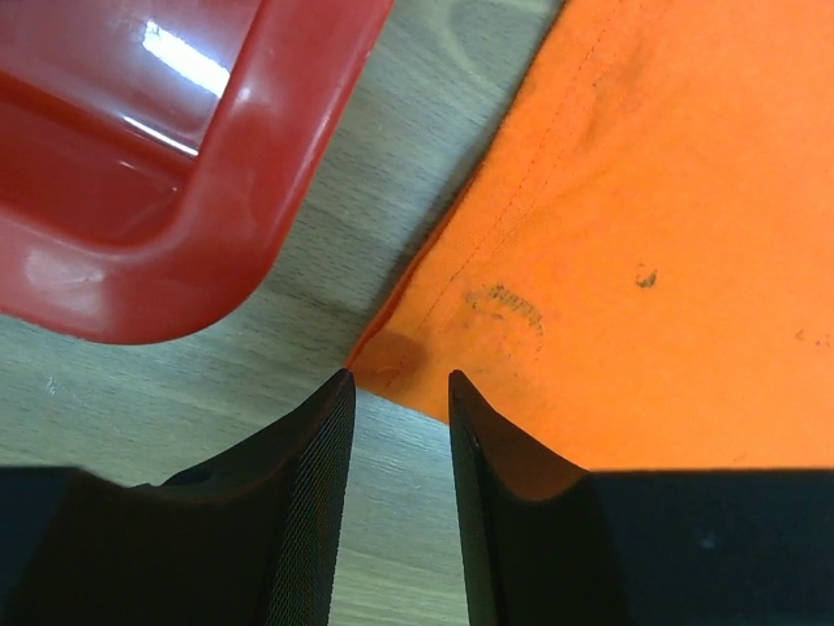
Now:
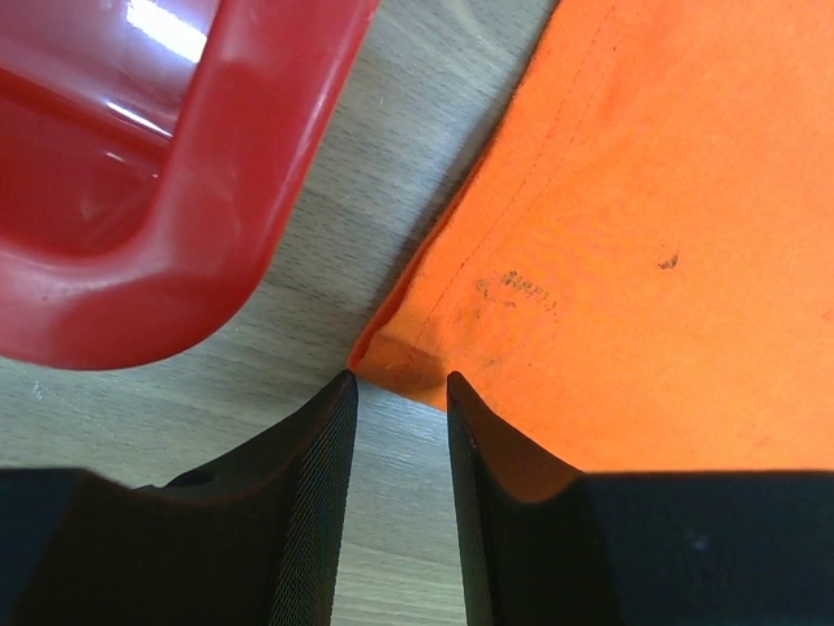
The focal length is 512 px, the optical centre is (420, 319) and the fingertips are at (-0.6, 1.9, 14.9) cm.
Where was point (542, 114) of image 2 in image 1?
[528, 141]
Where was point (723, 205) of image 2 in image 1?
[698, 228]
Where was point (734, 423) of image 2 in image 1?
[713, 437]
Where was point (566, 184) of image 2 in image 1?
[549, 206]
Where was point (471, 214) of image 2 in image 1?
[461, 231]
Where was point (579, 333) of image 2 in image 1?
[562, 346]
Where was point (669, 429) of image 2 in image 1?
[650, 442]
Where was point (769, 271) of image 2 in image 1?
[743, 292]
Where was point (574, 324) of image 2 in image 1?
[557, 337]
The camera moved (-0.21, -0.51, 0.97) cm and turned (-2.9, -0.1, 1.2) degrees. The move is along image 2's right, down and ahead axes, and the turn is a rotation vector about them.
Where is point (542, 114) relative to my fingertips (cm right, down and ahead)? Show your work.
Same point in image 1: (528, 141)
Lens distortion: small
With the camera's turn undone = (528, 141) rotated by (2.9, 0.1, -1.2) degrees = (527, 109)
Disparity in x = 527 - 542 = -15 px
Pixels from centre = 527 - 420 = 107 px
Depth = (focal length * move right - pixels from centre * move ahead) / disparity = (512 * (-0.21) - 107 * 0.97) / (-15) = (-107.52 - 103.79) / (-15) = -211.31 / (-15) = 14.1 cm
Right of the camera = (x - centre x) * depth / focal length = (542 - 420) * 14.1 / 512 = 3.4 cm
Down from the camera = (y - centre y) * depth / focal length = (114 - 319) * 14.1 / 512 = -5.6 cm
From the fingertips = (right, down, depth) - fingertips = (3.4, -5.6, 14.1) - (-0.6, 1.9, 14.9) = (4.0, -7.5, -0.8) cm
Is that point where the fingertips would close? no
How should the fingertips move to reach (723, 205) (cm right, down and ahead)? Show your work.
Same point in image 1: (698, 228)
Lens distortion: small
With the camera's turn undone = (698, 228) rotated by (2.9, 0.1, -1.2) degrees = (700, 195)
Disparity in x = 700 - 723 = -23 px
Pixels from centre = 700 - 420 = 280 px
Depth = (focal length * move right - pixels from centre * move ahead) / disparity = (512 * (-0.21) - 280 * 0.97) / (-23) = (-107.52 - 271.6) / (-23) = -379.12 / (-23) = 16.5 cm
Right of the camera = (x - centre x) * depth / focal length = (723 - 420) * 16.5 / 512 = 9.8 cm
Down from the camera = (y - centre y) * depth / focal length = (205 - 319) * 16.5 / 512 = -3.7 cm
From the fingertips = (right, down, depth) - fingertips = (9.8, -3.7, 16.5) - (-0.6, 1.9, 14.9) = (10.4, -5.6, 1.6) cm
Is that point where the fingertips would close? no
